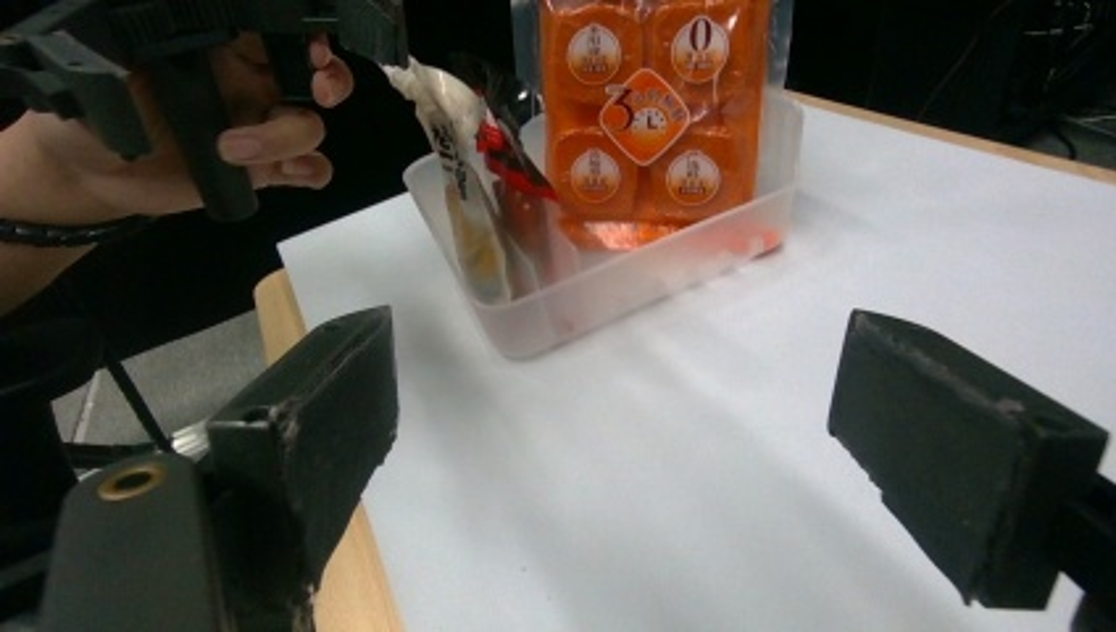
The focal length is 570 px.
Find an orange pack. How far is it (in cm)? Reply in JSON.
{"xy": [654, 61], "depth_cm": 36.6}
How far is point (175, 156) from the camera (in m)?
0.266
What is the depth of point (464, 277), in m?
0.346
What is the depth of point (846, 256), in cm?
36.9
